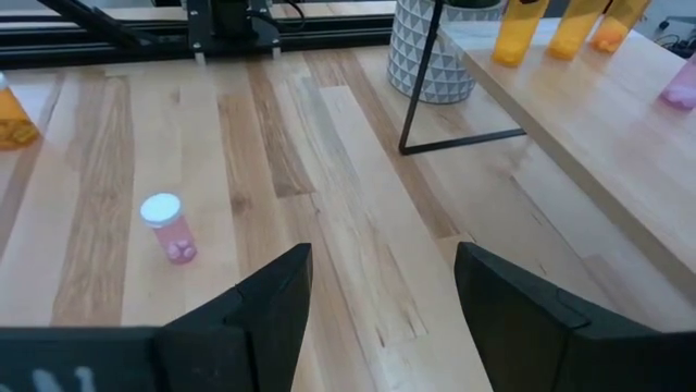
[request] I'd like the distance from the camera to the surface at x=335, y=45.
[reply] 562mm or so.
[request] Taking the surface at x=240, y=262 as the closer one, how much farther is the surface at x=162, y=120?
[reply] Looks like 112mm.
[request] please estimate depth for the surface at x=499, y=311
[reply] The camera is 80mm from the surface at x=499, y=311.
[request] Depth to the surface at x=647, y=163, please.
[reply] 202mm or so.
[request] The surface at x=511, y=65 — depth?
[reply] 265mm, roughly.
